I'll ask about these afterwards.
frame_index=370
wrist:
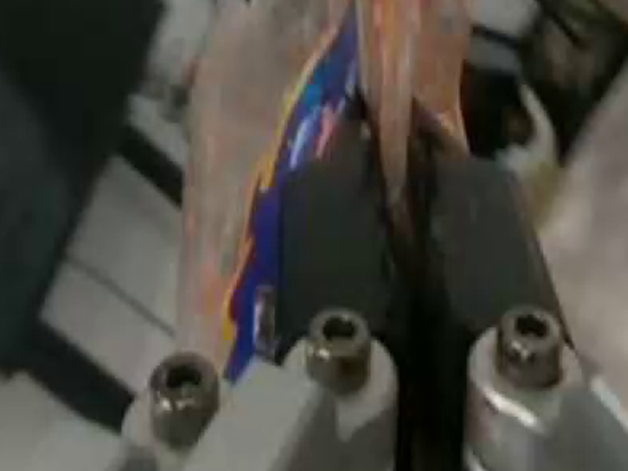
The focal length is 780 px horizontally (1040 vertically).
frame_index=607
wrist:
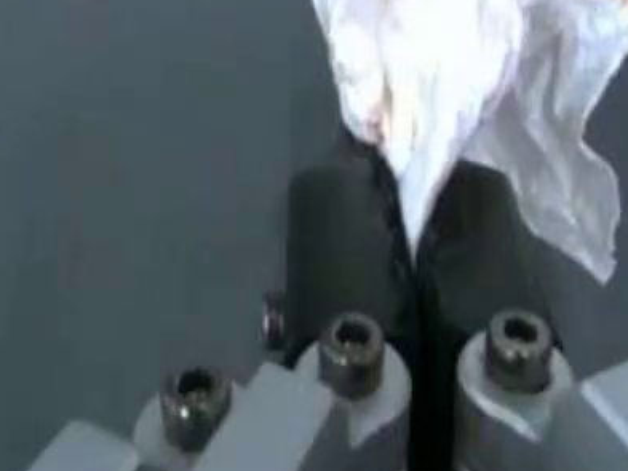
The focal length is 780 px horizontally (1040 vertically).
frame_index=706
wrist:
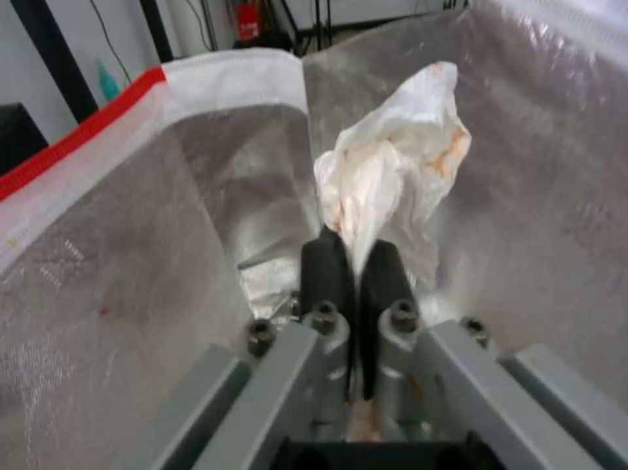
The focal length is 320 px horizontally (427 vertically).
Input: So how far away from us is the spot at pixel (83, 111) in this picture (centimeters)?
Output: From where the picture was taken, the spot at pixel (83, 111) is about 78.1 cm away.
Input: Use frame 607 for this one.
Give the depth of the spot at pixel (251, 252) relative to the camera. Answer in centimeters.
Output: Along the camera's viewing axis, the spot at pixel (251, 252) is 14.5 cm out.
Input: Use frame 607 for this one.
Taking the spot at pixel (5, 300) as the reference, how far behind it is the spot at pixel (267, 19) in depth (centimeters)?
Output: The range offset of the spot at pixel (267, 19) beyond the spot at pixel (5, 300) is 3.1 cm.
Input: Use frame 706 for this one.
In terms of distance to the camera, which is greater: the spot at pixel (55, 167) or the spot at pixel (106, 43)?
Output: Checking the spot at pixel (55, 167) against the spot at pixel (106, 43), the farther from the camera turns out to be the spot at pixel (106, 43).
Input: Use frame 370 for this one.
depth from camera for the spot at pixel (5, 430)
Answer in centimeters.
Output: The estimated depth of the spot at pixel (5, 430) from the camera is 101.5 cm.
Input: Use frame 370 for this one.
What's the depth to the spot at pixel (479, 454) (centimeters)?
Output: The camera is separated from the spot at pixel (479, 454) by 9.4 cm.
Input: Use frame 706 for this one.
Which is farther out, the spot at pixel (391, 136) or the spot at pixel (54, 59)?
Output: Ranking the spot at pixel (391, 136) and the spot at pixel (54, 59) by depth, the farther comes out as the spot at pixel (54, 59).
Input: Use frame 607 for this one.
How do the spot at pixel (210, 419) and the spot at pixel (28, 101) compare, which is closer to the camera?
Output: Weighing the spot at pixel (210, 419) against the spot at pixel (28, 101) for camera distance, the nearer is the spot at pixel (210, 419).
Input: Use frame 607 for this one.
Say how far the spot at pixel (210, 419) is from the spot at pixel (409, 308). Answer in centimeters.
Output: The vector from the spot at pixel (210, 419) to the spot at pixel (409, 308) has a length of 3.0 cm.
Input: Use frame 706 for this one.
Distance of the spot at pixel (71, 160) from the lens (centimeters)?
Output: The spot at pixel (71, 160) is at a depth of 18.3 cm.
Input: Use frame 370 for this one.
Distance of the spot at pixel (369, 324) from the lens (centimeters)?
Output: Seen from the camera, the spot at pixel (369, 324) lies at a depth of 9.8 cm.
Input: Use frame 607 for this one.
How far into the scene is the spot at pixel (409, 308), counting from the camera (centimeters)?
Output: The camera is separated from the spot at pixel (409, 308) by 10.5 cm.
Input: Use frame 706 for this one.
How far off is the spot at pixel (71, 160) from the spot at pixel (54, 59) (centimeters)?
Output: A straight line from the spot at pixel (54, 59) to the spot at pixel (71, 160) would be 72.8 cm long.
